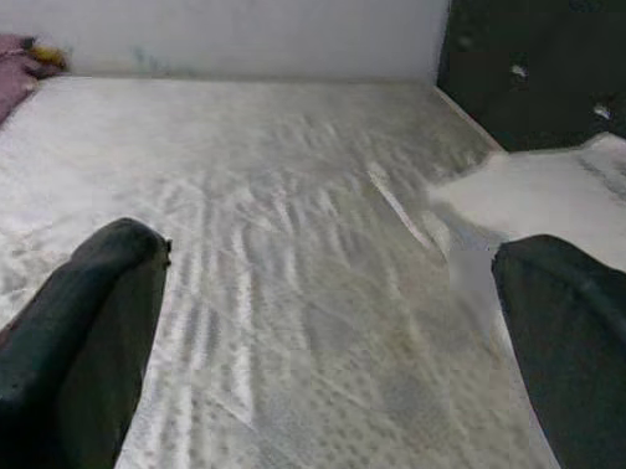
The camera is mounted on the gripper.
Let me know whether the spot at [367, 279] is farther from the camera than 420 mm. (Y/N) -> Y.
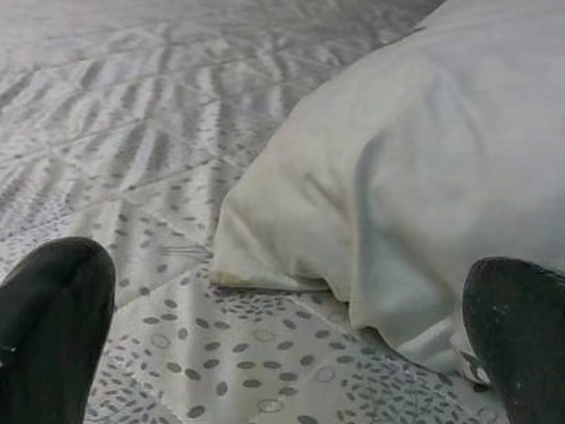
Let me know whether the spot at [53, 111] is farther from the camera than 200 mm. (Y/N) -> Y.
